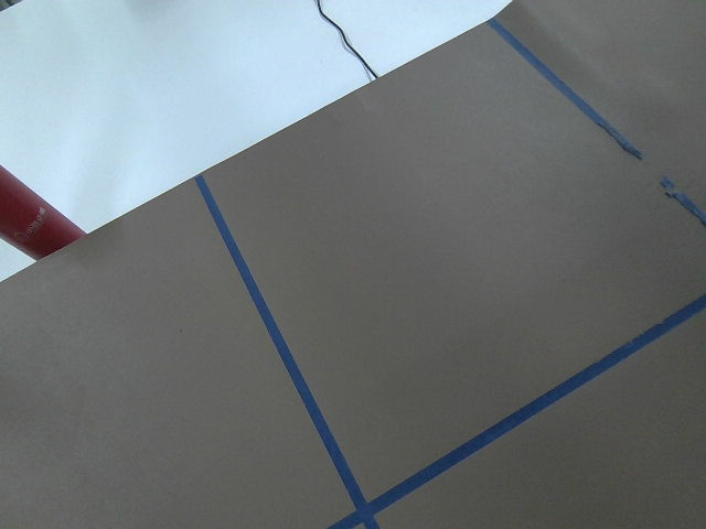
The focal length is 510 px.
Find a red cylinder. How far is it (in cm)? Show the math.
Location: (33, 226)
Endpoints: (9, 241), (42, 200)
Apparent size = sqrt((42 - 9)^2 + (241 - 200)^2) = 53 px
Real size: about 5.9 cm
Distance from the camera = focal length * real size / apparent size = 510 * 5.9 / 53 = 56.8 cm
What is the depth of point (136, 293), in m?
0.538
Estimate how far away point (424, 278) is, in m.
0.497
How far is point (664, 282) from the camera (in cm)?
45.9
